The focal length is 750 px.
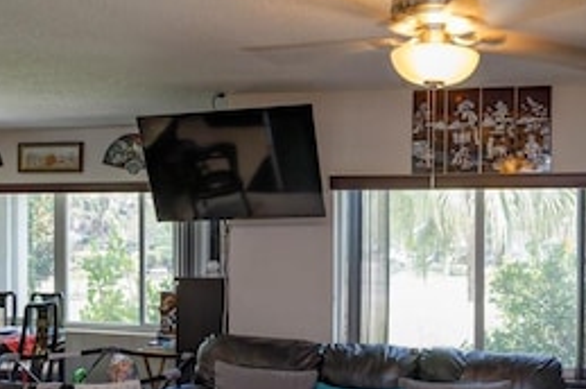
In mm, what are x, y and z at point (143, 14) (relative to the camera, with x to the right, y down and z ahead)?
(-622, -758, 3395)

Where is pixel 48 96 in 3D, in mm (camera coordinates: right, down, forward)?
(-1601, -635, 5310)

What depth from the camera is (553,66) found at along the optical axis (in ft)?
13.0

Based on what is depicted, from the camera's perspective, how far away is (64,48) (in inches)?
159

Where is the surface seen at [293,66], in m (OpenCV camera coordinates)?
(0.02, -0.69, 4.20)

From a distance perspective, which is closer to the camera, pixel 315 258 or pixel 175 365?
pixel 315 258

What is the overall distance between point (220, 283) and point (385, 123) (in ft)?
5.21

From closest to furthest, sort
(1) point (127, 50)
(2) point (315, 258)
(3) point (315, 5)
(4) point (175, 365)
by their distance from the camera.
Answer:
(3) point (315, 5)
(1) point (127, 50)
(2) point (315, 258)
(4) point (175, 365)

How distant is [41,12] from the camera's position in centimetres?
344

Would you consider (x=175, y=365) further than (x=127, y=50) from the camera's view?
Yes

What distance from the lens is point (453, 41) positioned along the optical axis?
2.51 meters

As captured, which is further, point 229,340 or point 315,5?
point 229,340

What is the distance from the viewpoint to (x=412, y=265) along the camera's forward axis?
4.88 m

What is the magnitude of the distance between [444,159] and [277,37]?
5.00 feet

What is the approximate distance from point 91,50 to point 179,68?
515mm

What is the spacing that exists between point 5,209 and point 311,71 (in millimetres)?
3997

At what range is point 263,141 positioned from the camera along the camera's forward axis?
4641 mm

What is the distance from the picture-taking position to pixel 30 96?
5337 millimetres

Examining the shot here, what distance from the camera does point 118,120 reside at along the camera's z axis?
6340 mm

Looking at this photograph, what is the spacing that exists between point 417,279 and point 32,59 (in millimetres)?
2600

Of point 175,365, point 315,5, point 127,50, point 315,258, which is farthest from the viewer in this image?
point 175,365

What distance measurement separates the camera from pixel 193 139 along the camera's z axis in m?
4.83

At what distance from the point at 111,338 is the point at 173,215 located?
1974 millimetres
